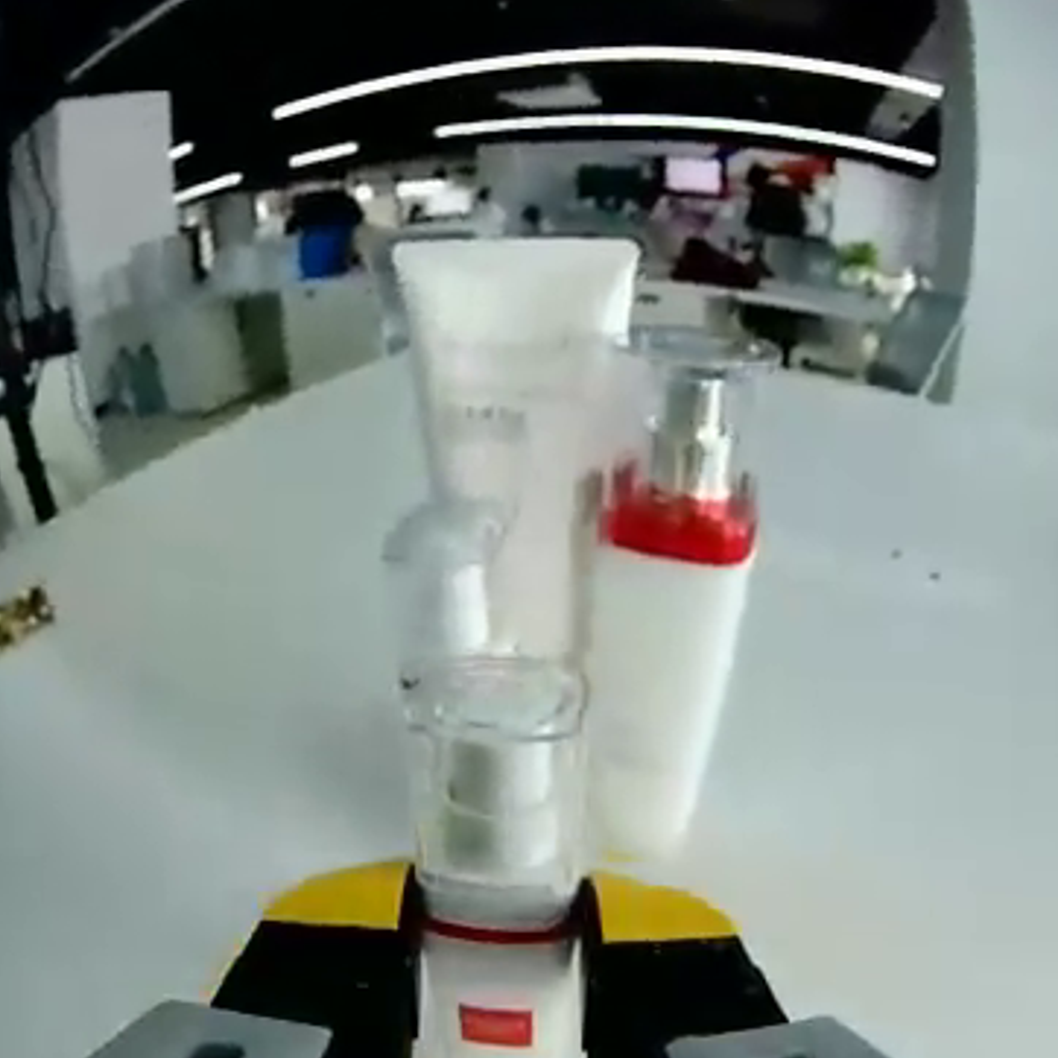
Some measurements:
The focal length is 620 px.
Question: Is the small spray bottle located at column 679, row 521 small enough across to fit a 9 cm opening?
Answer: Yes.

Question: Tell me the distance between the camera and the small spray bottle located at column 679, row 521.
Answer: 13.7 cm.

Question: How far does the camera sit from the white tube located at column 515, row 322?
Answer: 13.9 cm.

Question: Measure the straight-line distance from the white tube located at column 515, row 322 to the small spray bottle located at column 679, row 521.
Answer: 6.1 cm.

